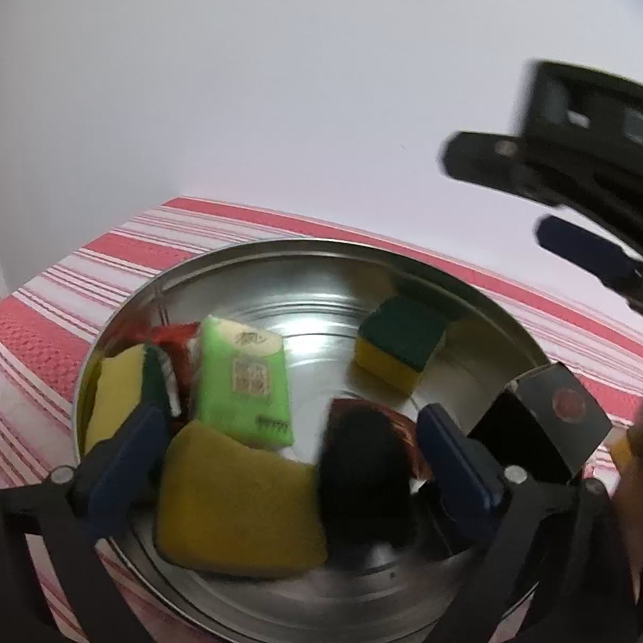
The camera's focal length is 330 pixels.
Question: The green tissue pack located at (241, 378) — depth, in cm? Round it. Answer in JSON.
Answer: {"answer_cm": 17}

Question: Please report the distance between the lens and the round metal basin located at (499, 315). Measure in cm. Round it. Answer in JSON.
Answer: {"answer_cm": 20}

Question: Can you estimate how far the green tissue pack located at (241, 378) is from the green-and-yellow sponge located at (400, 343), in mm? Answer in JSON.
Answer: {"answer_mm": 107}

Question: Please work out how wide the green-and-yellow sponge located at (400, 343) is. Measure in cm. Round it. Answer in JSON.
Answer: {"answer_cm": 5}

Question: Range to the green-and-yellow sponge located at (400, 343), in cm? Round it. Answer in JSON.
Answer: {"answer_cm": 21}

